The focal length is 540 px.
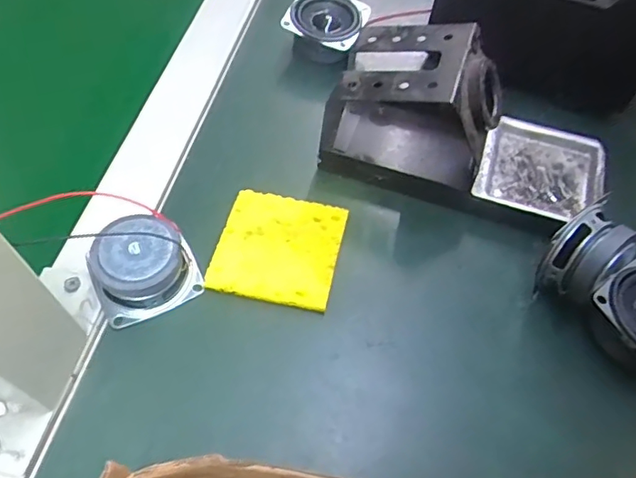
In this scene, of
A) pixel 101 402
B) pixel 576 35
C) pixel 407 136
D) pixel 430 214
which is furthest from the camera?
pixel 576 35

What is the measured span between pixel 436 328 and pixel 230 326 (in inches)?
4.31

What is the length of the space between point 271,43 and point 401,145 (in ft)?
0.437

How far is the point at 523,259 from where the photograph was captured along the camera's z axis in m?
0.303

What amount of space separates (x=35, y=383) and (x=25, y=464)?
0.038m

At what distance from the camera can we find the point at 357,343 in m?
0.278

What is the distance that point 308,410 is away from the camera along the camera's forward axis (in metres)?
0.272

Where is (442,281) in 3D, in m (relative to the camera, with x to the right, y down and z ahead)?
(0.070, 0.024, 0.302)

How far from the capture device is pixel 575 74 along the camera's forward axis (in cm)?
43.3

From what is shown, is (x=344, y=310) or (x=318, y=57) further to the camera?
(x=318, y=57)

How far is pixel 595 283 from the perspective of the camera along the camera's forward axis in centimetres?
25.9

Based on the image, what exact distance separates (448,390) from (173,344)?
0.464 ft

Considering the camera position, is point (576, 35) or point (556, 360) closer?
point (556, 360)

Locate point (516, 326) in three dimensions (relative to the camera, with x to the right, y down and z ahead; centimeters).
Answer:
(10.6, 4.7, 28.7)

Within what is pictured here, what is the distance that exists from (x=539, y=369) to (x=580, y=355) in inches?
0.86

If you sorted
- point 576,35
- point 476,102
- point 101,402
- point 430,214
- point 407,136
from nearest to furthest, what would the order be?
point 101,402 < point 476,102 < point 430,214 < point 407,136 < point 576,35

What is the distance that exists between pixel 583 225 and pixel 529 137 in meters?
0.096

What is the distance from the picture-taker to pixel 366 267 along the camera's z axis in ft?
0.986

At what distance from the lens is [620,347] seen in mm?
264

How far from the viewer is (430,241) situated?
0.313 meters

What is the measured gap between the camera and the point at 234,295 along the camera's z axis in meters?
0.285

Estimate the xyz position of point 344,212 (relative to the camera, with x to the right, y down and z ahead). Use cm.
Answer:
(1.5, -1.5, 31.2)

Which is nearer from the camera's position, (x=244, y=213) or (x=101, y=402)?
(x=101, y=402)
